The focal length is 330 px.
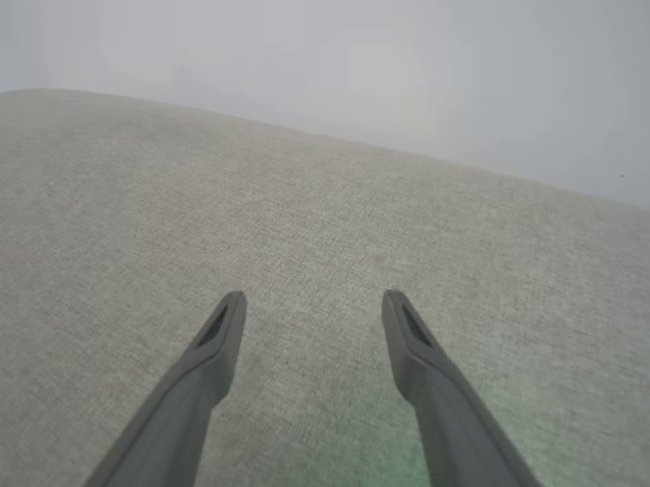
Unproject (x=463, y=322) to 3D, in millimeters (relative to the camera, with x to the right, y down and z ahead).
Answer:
(59, 34, 148)

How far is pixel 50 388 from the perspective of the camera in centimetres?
12.1

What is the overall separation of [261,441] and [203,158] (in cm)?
20.4

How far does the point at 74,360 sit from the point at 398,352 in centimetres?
12.8

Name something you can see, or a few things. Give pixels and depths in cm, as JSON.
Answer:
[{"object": "grey cushion", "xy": [76, 237], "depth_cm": 18.0}]

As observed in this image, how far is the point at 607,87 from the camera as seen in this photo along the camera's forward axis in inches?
12.90

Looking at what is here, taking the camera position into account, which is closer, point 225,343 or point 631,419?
point 225,343

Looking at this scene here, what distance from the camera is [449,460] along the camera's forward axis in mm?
62

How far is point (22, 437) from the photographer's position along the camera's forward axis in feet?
0.359

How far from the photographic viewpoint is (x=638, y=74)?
312 millimetres

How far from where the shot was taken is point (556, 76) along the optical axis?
337mm

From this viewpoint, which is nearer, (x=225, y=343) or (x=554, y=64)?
(x=225, y=343)

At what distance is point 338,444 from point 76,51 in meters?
0.759

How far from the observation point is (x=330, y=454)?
11.0cm

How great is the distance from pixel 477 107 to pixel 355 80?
143mm

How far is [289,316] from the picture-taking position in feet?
0.478

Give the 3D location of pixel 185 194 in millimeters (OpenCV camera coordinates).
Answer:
(-90, -31, 212)

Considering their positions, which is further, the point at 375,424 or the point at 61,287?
the point at 61,287
